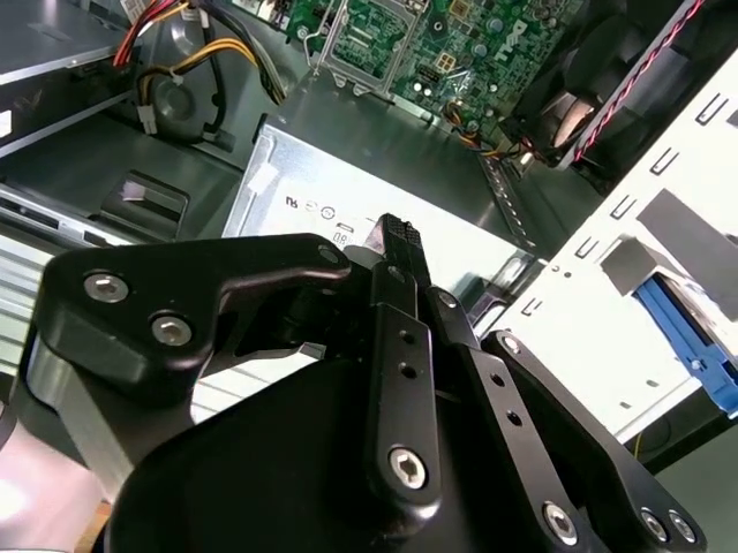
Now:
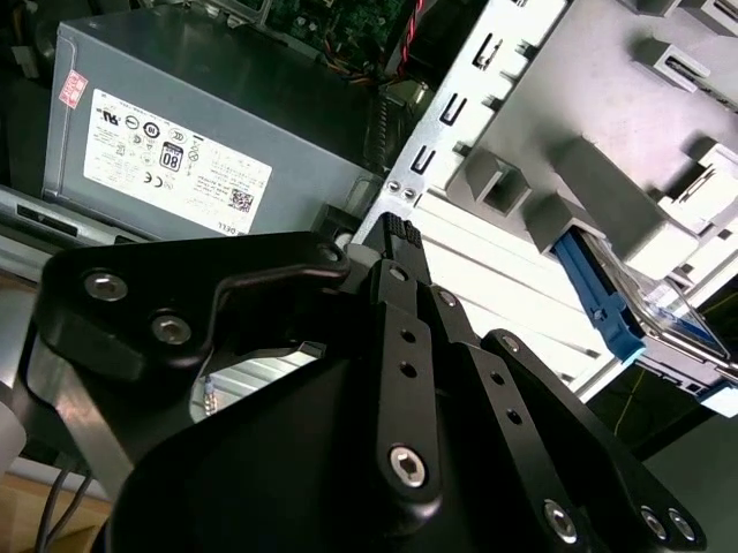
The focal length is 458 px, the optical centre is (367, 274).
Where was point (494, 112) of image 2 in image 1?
hidden
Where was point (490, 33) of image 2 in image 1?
[670, 148]
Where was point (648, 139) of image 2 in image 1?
[729, 191]
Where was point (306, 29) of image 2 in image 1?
[419, 93]
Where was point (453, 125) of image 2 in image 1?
[620, 220]
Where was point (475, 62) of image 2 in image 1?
[652, 170]
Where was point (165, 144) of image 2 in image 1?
[338, 225]
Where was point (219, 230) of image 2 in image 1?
hidden
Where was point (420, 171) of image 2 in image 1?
[582, 256]
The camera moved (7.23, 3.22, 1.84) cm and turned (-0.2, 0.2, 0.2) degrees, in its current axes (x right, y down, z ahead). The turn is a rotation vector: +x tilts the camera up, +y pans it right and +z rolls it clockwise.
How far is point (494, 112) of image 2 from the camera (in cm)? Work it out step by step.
In image 1: hidden, so can't triangulate
Depth ~ 33.4 cm
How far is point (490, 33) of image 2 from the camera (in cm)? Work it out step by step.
In image 1: (670, 148)
Lens distortion: small
Without the rotation = (670, 148) rotated by (0.2, -0.2, -0.2) degrees = (668, 146)
Disparity in x = 668 - 490 = 178 px
Pixels from centre = 668 - 367 = 301 px
Depth = (focal length * move right - pixels from centre * move ahead) / disparity = (458 * 7.23 - 301 * 1.84) / 178 = (3311.34 - 553.84) / 178 = 2757.5 / 178 = 15.5 cm
